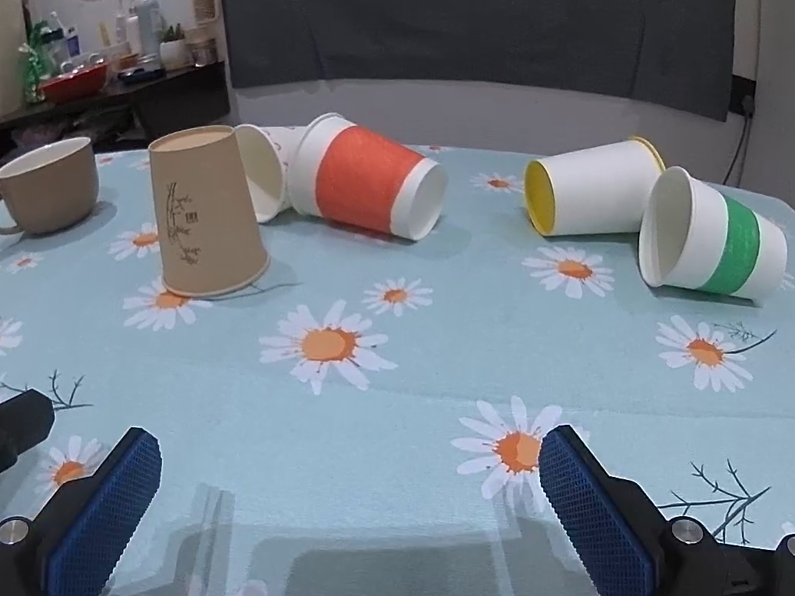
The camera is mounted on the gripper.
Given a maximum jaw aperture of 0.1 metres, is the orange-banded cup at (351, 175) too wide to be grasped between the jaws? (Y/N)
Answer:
N
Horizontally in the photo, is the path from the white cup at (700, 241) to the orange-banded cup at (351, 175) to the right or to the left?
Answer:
left
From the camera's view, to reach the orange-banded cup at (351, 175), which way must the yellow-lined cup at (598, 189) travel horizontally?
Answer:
left
